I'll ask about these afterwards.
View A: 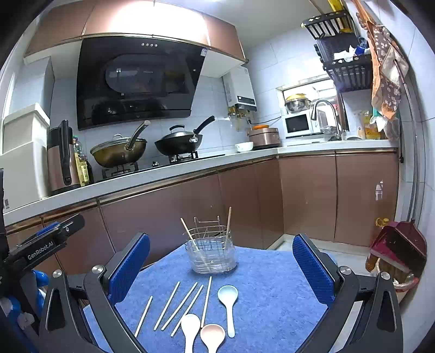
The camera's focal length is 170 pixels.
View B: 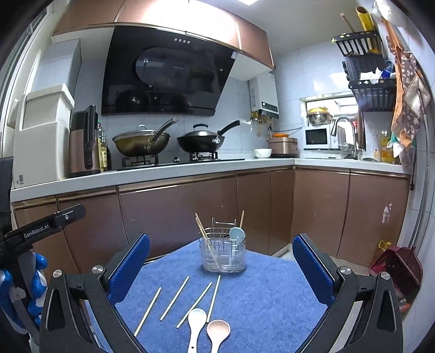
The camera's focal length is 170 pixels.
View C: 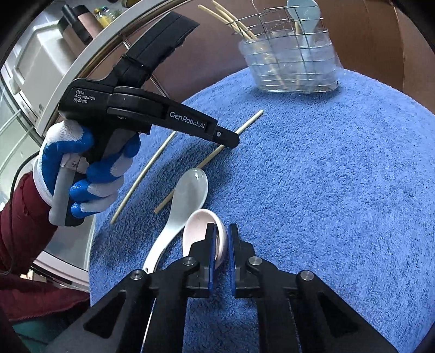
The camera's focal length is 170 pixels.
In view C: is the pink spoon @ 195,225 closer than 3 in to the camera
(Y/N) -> N
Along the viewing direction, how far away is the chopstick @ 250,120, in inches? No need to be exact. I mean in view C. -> It's 8 in away.
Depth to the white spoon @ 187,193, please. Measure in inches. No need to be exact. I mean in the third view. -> Depth: 6 in.
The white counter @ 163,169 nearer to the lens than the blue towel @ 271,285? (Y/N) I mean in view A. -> N
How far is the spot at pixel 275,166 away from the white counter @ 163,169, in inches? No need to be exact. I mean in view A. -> Best guess: 33 in.
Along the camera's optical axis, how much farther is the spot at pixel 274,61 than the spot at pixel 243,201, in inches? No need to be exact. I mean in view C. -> By about 1 in.
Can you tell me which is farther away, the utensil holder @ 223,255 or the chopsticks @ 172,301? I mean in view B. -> My answer is the utensil holder.
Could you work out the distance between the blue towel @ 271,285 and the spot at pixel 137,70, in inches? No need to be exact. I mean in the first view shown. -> Best guess: 46 in.
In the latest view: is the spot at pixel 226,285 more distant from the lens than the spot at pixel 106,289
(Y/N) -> N
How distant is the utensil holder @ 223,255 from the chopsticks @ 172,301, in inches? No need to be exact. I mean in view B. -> 8 in
